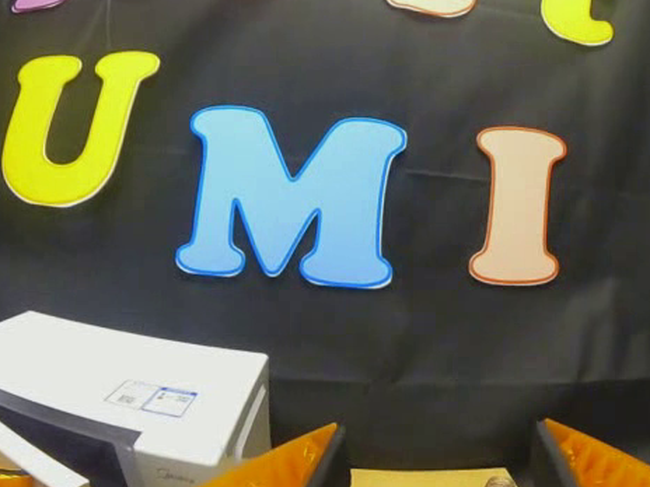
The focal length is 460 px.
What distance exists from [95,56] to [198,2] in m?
0.205

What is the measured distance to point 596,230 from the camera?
660 millimetres

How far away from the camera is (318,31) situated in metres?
0.653

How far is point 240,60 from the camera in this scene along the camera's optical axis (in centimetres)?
65.3

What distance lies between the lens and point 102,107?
64.6cm

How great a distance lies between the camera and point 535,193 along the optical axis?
0.660 m

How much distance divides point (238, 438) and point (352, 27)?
675 mm

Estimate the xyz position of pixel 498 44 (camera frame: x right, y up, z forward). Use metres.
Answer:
(0.278, 0.396, 0.657)

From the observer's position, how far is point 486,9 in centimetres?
65.5

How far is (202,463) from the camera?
12.28 inches

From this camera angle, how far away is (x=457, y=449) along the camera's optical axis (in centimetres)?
65.3

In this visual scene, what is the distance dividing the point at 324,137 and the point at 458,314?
14.69 inches

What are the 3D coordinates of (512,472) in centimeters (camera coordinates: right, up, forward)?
(30.5, -46.9, 64.7)

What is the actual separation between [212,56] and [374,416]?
699mm

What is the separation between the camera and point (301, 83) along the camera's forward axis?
0.658 meters

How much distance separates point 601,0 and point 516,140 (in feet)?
1.435

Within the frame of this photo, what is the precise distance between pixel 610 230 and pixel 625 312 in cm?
17.3

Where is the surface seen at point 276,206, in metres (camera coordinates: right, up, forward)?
(-0.074, 0.062, 0.666)
